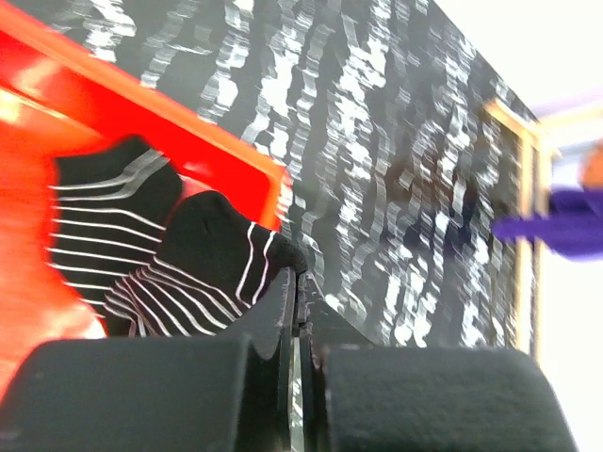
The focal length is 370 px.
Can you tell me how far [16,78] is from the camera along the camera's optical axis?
0.786 ft

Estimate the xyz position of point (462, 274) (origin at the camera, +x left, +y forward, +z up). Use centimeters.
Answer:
(-25.6, 58.8, -7.3)

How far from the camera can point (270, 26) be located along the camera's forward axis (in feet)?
1.28

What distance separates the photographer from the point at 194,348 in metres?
0.04

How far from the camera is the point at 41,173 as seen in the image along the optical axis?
0.26m

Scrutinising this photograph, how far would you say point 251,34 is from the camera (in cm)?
37.5

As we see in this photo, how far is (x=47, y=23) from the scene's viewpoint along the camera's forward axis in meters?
0.27

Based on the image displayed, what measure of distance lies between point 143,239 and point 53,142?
9.3 centimetres

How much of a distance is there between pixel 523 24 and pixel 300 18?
41.5 cm

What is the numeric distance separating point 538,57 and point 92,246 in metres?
0.76

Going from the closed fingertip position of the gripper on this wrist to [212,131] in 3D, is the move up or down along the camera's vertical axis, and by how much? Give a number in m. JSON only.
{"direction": "up", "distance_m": 0.089}

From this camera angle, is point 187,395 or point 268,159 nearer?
point 187,395

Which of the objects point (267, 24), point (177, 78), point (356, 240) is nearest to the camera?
point (177, 78)

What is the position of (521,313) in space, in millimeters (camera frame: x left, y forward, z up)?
(-418, 695, -160)

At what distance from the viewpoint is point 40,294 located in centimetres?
25.3

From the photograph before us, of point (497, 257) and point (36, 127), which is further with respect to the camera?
point (497, 257)

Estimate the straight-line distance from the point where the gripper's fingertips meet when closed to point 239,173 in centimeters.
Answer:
16.6

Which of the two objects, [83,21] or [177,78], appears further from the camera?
[177,78]

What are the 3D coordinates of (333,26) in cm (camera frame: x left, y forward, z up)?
(-3.7, 44.5, 24.8)

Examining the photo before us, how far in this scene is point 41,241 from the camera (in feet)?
0.84

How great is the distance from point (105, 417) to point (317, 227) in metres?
0.39

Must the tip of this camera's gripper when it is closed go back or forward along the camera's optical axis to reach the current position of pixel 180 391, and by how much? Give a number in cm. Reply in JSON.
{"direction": "back", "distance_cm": 11.3}

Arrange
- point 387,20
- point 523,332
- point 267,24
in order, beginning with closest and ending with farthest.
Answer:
point 267,24
point 387,20
point 523,332

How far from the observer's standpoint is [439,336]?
54.2 centimetres

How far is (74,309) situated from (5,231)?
70 mm

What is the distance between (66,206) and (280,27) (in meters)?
0.28

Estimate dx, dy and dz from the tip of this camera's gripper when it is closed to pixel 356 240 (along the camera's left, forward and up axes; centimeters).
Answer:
(-6.7, 30.1, 0.6)
